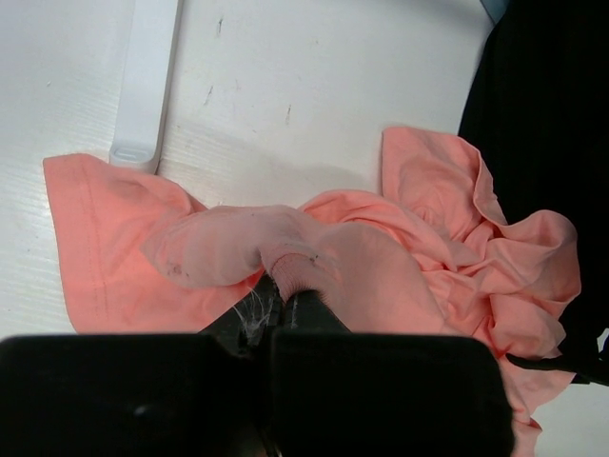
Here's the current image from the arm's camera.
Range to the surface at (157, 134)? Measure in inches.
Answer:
10.3
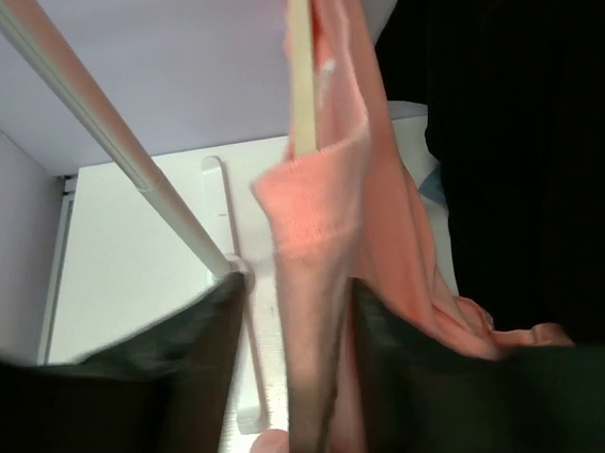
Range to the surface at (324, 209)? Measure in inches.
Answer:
4.4
